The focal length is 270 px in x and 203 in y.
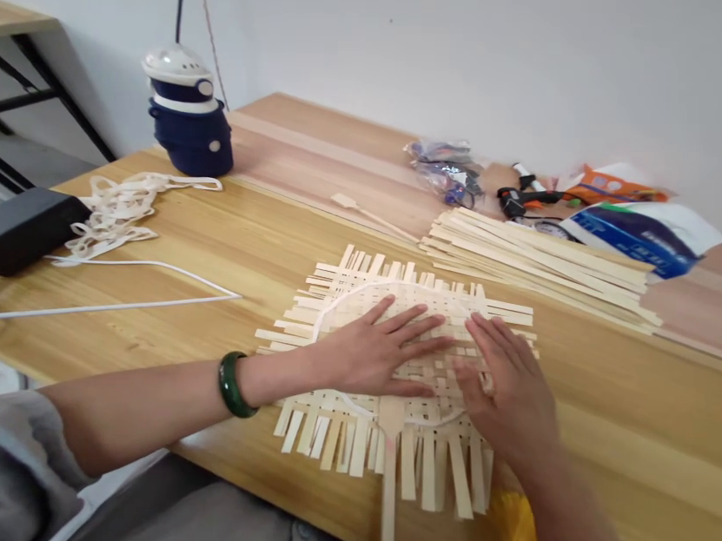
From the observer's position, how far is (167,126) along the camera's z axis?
0.335 m

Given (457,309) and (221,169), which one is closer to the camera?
(457,309)

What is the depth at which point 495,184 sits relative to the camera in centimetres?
59.9

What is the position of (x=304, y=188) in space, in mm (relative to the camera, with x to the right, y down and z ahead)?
(-96, -184, 460)

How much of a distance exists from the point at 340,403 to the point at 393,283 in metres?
0.194

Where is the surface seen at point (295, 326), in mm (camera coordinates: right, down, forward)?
(-74, 85, 305)

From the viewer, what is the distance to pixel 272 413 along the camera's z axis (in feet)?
0.828

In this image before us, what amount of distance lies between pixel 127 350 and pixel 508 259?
50.7 centimetres

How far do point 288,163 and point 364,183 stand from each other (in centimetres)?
14.7

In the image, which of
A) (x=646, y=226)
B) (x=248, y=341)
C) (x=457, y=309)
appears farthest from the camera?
(x=646, y=226)

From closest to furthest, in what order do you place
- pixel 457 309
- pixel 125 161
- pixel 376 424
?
pixel 376 424 < pixel 457 309 < pixel 125 161

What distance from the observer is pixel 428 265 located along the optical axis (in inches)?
16.19

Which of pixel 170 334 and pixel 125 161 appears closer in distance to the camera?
pixel 170 334

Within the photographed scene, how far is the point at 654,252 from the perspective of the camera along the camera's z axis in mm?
466

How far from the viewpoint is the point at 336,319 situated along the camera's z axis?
1.058 ft

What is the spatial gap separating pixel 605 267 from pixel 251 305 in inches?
20.50

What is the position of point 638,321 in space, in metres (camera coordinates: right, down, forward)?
(0.396, 0.098, 0.436)

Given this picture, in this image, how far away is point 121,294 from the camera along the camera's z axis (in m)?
0.297

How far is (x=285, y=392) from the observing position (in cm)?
22.4

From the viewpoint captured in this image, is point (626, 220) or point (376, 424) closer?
point (376, 424)

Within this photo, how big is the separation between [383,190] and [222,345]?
1.361 feet

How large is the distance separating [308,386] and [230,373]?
0.226 ft

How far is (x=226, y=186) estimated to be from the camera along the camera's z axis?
432 mm
